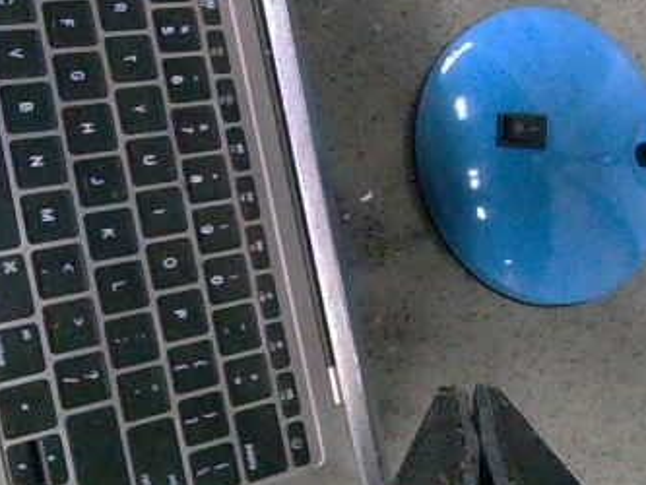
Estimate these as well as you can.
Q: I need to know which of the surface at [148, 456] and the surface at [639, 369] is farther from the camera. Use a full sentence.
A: Of the surface at [148, 456] and the surface at [639, 369], the more distant from the viewpoint is the surface at [639, 369].
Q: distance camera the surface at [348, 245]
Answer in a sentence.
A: The camera's distance to the surface at [348, 245] comes out to 308 mm.
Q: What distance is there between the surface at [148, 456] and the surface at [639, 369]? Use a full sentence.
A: A string stretched from the surface at [148, 456] to the surface at [639, 369] would measure 228 mm.
